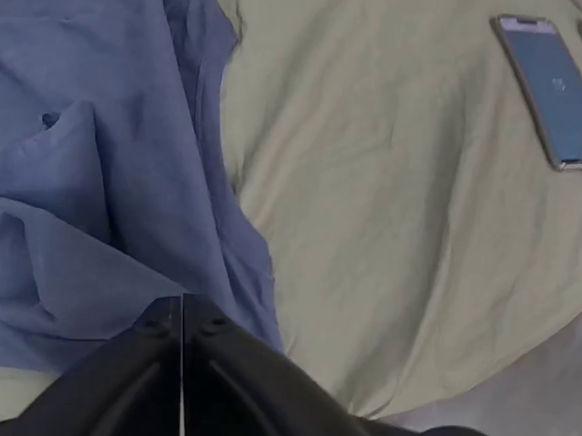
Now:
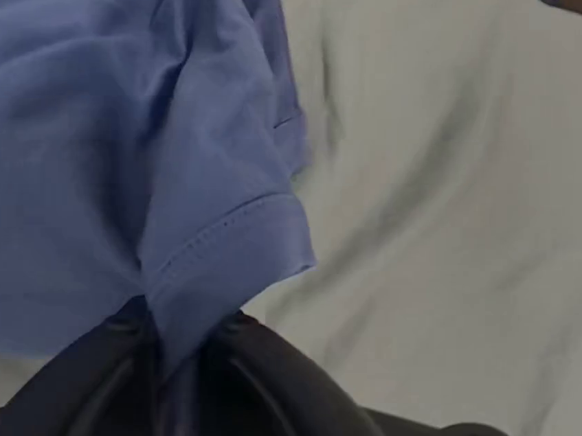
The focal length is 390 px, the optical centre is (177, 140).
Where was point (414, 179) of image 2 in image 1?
[300, 41]
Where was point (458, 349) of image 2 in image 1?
[352, 121]
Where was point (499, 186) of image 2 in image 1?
[369, 34]
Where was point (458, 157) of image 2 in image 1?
[332, 25]
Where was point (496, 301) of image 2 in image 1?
[378, 94]
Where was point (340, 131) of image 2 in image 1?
[249, 28]
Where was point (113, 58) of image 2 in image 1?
[119, 24]
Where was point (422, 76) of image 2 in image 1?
out of view
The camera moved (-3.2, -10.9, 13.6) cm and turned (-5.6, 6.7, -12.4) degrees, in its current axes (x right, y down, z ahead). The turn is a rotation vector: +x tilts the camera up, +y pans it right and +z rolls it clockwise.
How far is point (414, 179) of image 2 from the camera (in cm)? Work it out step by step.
Match in image 1: (300, 41)
Lens distortion: too large to triangulate
Estimated depth ≈ 16.6 cm
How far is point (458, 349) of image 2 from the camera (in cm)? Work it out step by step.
Match in image 1: (352, 121)
Lens distortion: too large to triangulate
Estimated depth ≈ 12.9 cm
